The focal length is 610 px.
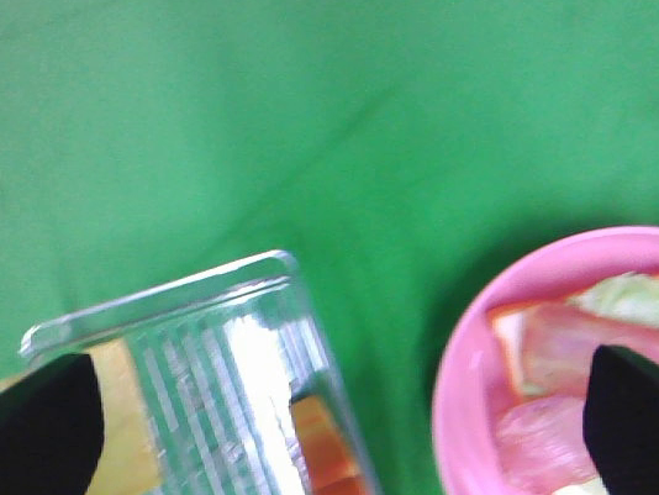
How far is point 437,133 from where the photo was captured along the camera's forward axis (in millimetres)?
339

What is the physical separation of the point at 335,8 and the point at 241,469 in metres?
0.26

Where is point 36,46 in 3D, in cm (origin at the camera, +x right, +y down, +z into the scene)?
(-16.1, -11.1, 33.9)

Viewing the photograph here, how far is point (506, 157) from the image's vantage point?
13.32 inches

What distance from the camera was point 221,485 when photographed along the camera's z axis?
0.34 meters

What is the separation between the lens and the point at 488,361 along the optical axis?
1.084 ft

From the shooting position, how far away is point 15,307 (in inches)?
13.33

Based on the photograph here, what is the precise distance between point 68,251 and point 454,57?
0.24 meters

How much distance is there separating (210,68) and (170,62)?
0.072 feet

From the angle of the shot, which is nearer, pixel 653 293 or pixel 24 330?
pixel 653 293

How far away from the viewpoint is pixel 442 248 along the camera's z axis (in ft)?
1.11

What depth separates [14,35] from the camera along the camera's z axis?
1.112 feet

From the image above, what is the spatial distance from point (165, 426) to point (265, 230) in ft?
0.39

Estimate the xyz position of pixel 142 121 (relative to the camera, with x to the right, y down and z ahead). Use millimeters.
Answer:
(-103, -70, 339)

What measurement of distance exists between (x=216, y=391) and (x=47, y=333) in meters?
0.10

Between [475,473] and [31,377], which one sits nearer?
[31,377]

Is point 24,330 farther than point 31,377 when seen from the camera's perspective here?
Yes

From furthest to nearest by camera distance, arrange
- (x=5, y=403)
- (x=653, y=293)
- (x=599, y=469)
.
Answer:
1. (x=653, y=293)
2. (x=599, y=469)
3. (x=5, y=403)

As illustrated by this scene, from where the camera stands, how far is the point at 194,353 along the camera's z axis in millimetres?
337

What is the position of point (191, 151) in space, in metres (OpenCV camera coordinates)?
(-0.076, -0.053, 0.338)

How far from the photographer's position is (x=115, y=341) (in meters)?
0.33

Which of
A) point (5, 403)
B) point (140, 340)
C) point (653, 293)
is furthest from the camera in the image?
point (140, 340)

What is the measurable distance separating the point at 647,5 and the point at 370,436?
0.941ft
